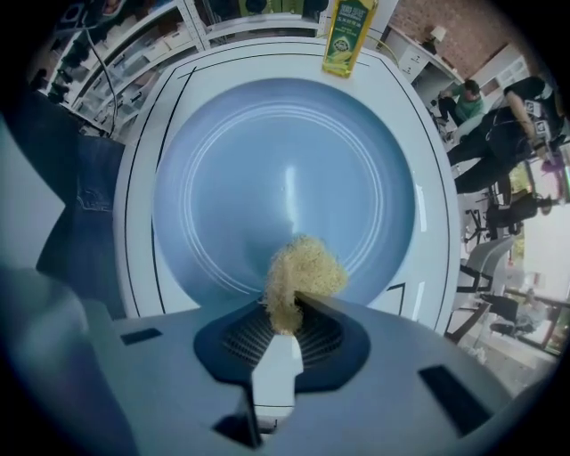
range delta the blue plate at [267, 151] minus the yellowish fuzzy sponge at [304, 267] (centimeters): 2
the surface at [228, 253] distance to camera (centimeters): 13
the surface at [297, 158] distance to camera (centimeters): 13
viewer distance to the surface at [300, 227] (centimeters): 13
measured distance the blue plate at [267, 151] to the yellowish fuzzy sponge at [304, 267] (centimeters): 12
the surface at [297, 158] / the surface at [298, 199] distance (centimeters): 4
